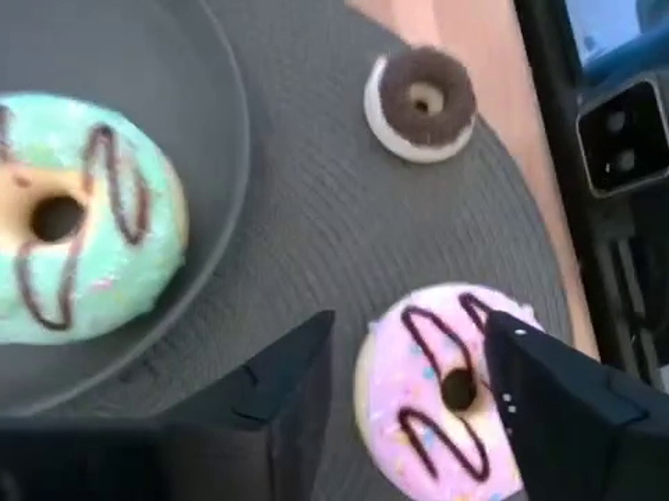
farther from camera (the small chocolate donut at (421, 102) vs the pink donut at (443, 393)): The small chocolate donut.
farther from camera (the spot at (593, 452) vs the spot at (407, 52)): The spot at (407, 52).
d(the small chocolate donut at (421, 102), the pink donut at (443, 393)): 0.118 meters.
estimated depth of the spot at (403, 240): 0.193 meters.
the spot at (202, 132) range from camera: 0.182 meters.
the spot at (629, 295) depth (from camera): 0.200 meters.
